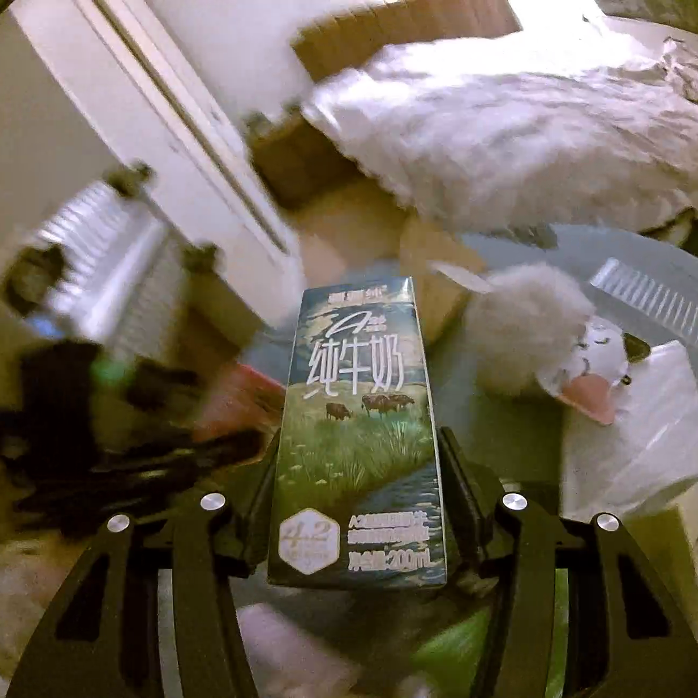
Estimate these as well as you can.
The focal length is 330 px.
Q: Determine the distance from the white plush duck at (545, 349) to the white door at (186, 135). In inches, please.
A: 52.9 inches
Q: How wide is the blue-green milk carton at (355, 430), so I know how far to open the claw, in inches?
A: 2.0 inches
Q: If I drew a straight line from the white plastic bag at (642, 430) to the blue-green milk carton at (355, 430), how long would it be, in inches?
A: 5.0 inches
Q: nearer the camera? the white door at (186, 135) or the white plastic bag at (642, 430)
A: the white plastic bag
